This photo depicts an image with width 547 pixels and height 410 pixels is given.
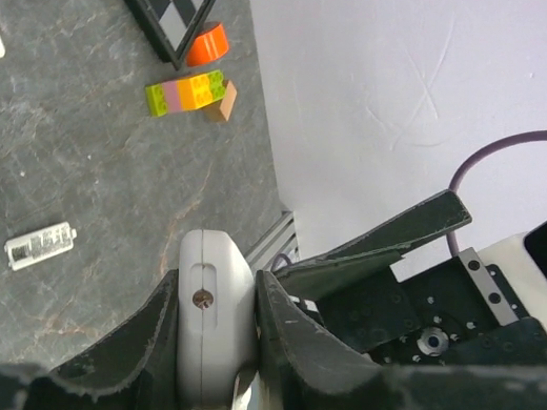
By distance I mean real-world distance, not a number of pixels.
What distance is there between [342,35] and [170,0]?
0.306 m

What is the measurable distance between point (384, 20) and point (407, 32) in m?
0.037

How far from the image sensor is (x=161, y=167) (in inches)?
19.46

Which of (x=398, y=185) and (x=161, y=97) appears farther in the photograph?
(x=398, y=185)

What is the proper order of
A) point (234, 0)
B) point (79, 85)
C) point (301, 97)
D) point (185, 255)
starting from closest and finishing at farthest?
1. point (185, 255)
2. point (79, 85)
3. point (234, 0)
4. point (301, 97)

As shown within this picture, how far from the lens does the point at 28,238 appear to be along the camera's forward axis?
1.103ft

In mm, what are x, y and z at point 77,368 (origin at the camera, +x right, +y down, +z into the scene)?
(-31, 26, 68)

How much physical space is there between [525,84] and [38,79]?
59.9 cm

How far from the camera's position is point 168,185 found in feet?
1.657

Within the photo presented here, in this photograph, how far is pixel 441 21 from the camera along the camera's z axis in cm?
64.8

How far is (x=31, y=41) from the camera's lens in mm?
342

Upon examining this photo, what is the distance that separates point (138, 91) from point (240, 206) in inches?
9.93

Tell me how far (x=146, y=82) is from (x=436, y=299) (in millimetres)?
355

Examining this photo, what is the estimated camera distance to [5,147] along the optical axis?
0.322 meters

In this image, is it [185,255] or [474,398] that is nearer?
[474,398]

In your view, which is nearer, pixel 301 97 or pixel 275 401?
pixel 275 401

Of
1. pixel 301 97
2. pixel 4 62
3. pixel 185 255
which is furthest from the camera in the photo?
pixel 301 97

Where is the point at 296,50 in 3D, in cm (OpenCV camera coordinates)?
(3.3, -24.1, 72.6)

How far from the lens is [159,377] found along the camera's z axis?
72mm

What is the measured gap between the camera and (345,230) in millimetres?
814

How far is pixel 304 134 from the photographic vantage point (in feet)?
2.530

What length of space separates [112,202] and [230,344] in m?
0.350

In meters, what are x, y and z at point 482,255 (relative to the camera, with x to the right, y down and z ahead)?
(0.118, 0.029, 0.272)
